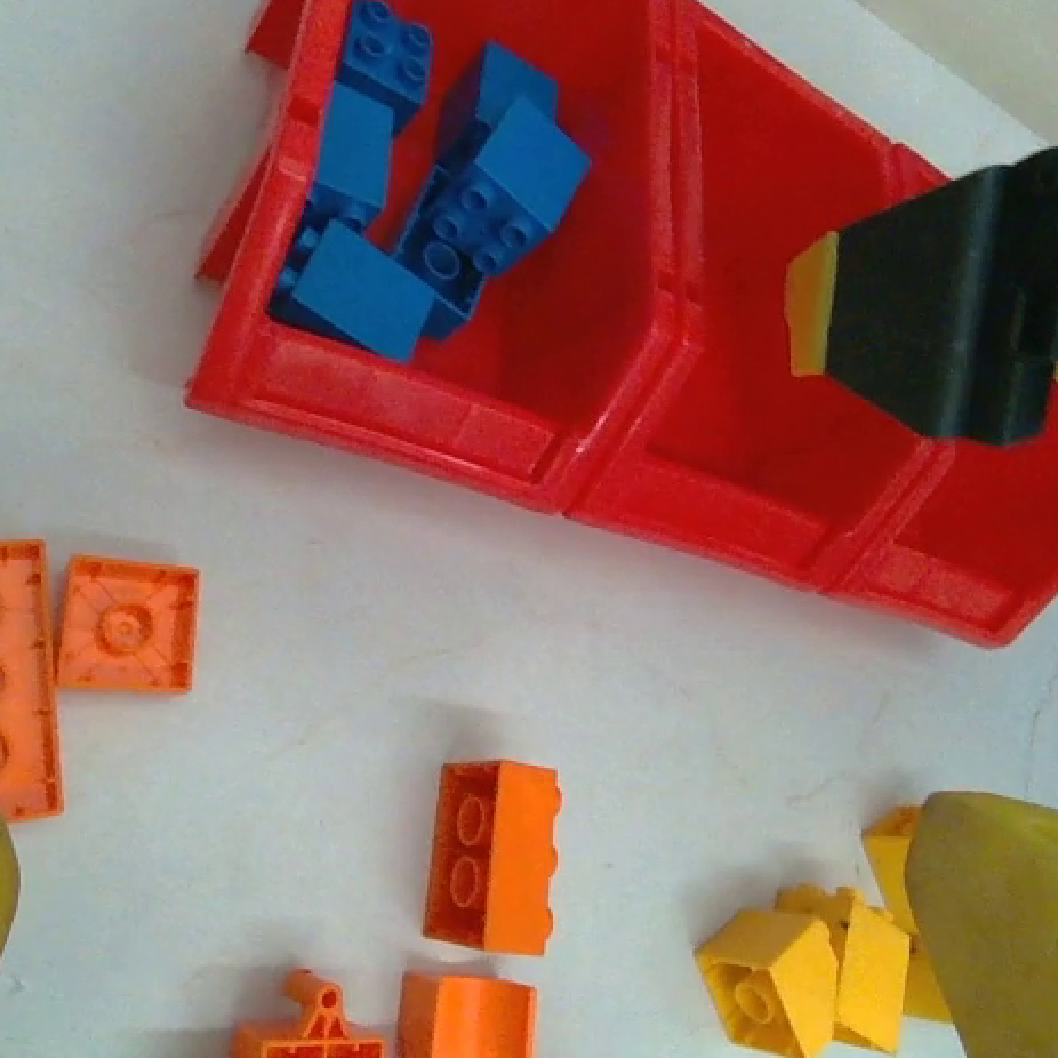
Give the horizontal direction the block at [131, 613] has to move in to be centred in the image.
right

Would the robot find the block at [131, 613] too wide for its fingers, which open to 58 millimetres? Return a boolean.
False

